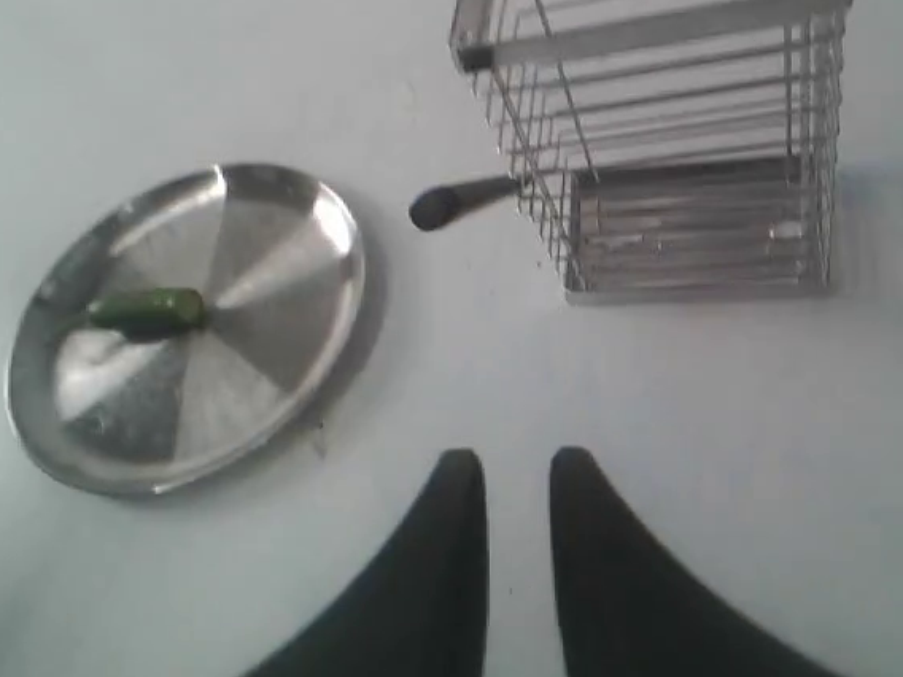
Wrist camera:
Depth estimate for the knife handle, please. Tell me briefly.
The knife handle sits about 0.554 m away.
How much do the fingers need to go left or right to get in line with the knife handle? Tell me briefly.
My estimate is 0.021 m left.
